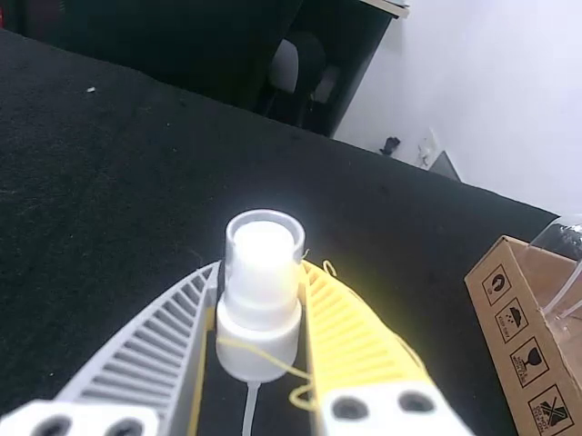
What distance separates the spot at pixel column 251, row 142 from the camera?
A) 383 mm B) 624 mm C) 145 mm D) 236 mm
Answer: A
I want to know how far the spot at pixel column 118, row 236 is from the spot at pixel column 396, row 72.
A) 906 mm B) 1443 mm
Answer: B
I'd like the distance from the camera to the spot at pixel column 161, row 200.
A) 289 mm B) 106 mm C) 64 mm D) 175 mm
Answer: A
